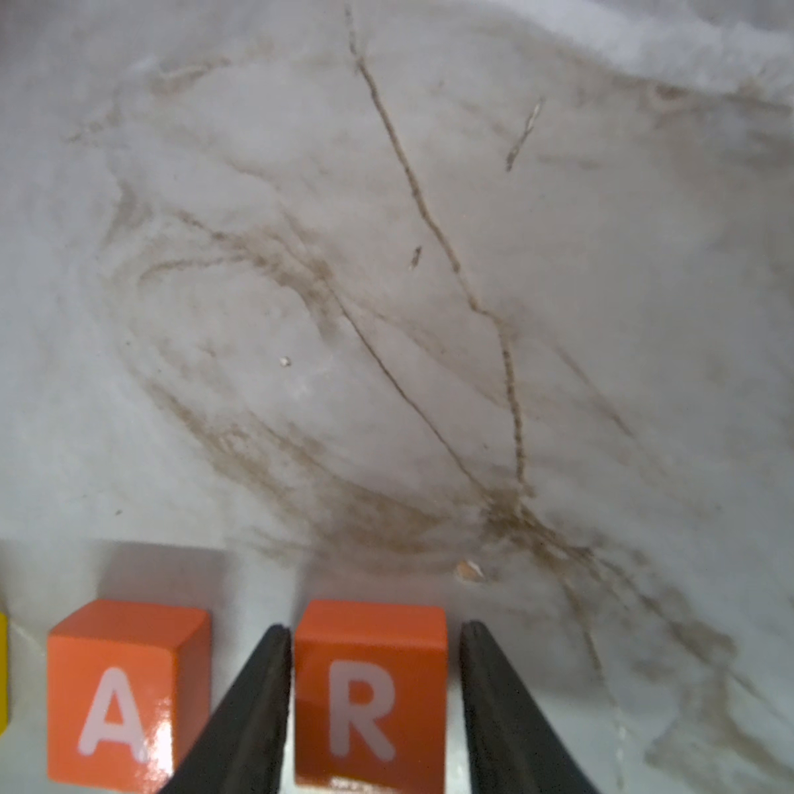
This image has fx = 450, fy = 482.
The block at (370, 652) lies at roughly 0.084 meters from the camera.
